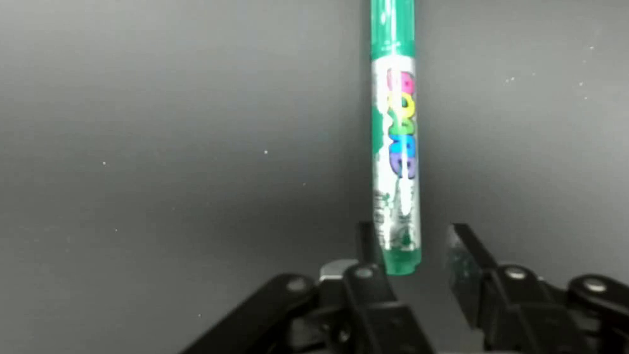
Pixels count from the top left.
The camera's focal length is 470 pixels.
**Question:** does the camera sit more than 300 mm from the marker seen at (395, 128)
**Answer:** Nope.

**Question:** So how far away from us is the surface at (354, 274) in this picture (mm)?
**Answer:** 125 mm.

**Question:** Compute the norm of the vector from the marker seen at (395, 128) to the surface at (229, 293). Give it in mm.
**Answer:** 105 mm.

